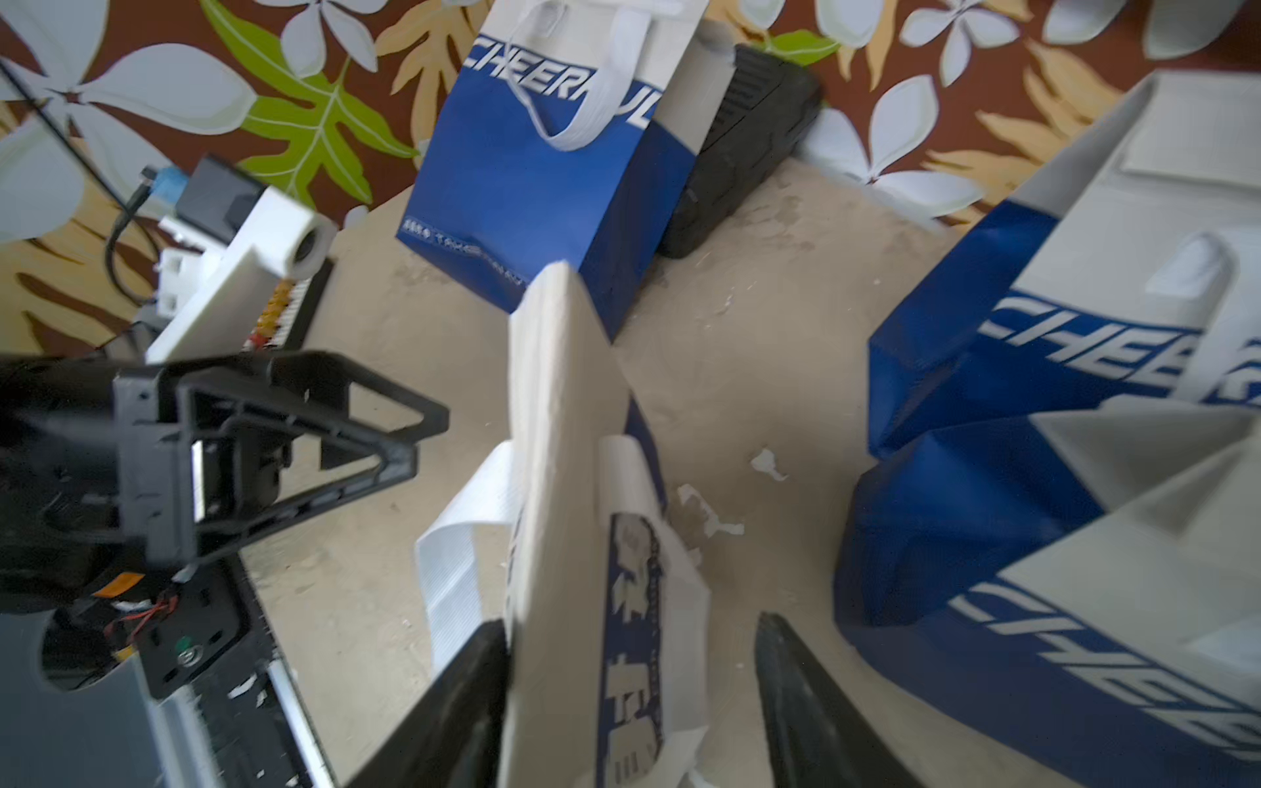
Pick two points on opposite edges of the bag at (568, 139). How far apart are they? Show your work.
Actual size ≈ 22.0 cm
Opposite edges: (452, 88), (683, 189)
Size in pixels = √((683 - 452)² + (189 - 88)²) = 252 px
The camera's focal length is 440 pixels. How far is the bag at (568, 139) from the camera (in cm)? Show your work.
Depth = focal length · actual size / size in pixels = 440 · 22.0 / 252 = 38.4 cm
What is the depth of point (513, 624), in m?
0.09
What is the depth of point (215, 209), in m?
0.19
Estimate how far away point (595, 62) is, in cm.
35.1
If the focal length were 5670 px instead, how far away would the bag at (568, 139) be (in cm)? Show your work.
Depth = focal length · actual size / size in pixels = 5670 · 22.0 / 252 = 495.0 cm
